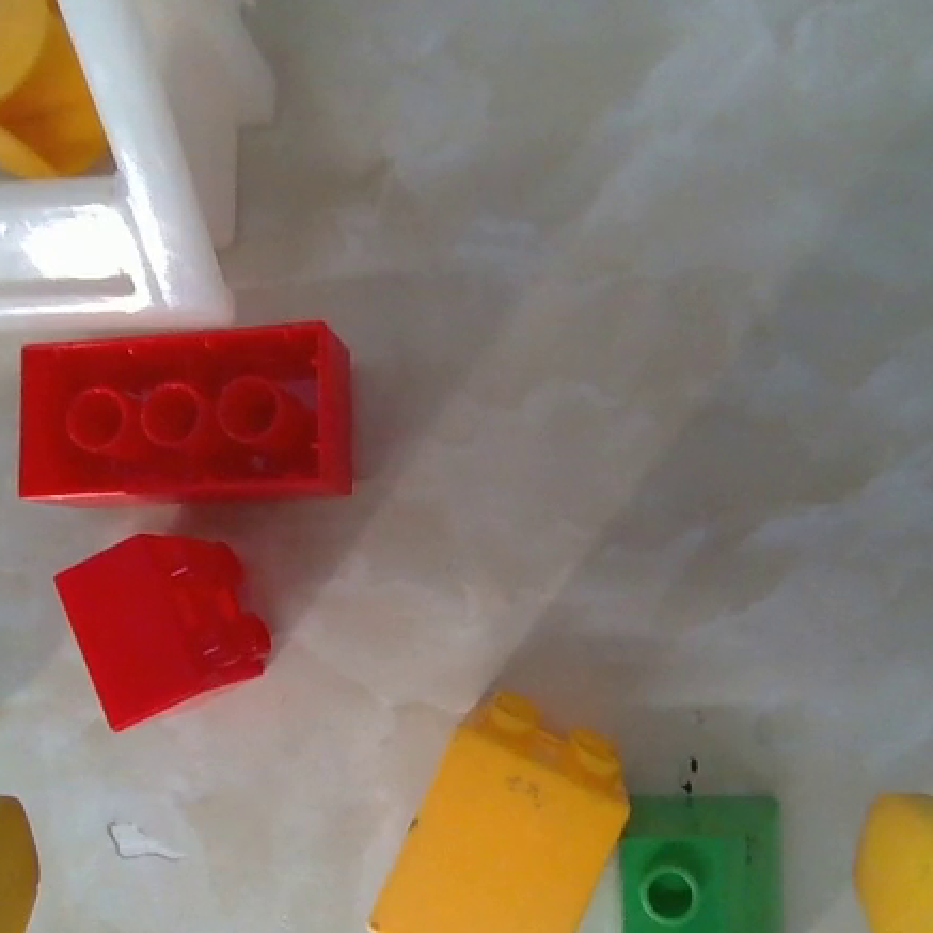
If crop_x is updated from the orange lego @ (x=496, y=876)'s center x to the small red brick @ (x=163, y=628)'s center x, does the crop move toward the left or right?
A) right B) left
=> B
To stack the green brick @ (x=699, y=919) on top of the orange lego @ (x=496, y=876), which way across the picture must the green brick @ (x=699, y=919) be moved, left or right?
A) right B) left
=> B
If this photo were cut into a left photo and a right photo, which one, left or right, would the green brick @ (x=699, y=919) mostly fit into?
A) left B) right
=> B
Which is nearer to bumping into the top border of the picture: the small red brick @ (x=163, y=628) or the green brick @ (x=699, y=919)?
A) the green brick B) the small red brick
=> B
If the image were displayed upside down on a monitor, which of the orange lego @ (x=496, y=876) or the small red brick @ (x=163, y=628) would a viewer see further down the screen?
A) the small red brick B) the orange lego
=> A
